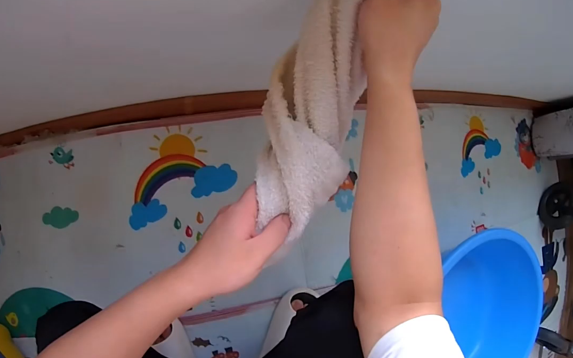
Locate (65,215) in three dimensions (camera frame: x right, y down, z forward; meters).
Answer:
(-0.462, 0.068, 0.565)

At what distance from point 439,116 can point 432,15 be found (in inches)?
26.33

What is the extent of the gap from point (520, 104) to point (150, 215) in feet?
3.718

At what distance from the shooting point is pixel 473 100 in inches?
32.43

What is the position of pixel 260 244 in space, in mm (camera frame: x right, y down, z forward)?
(-22, 55, 273)

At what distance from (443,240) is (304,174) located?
0.694m

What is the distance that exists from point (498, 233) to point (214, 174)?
66.2 cm

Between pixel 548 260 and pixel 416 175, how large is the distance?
1.219 m

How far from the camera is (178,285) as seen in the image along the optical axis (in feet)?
0.821

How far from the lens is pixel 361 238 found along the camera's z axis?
0.291m

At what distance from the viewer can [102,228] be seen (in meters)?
0.578

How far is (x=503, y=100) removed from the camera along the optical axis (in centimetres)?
84.0

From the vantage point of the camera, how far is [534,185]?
0.960 metres

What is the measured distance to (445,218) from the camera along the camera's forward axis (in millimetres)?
819

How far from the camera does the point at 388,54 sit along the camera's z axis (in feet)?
0.768

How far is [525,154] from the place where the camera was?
0.950m

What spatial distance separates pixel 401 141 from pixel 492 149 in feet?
2.839

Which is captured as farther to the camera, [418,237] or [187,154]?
[187,154]

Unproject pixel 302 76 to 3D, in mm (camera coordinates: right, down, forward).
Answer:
(14, -94, 289)
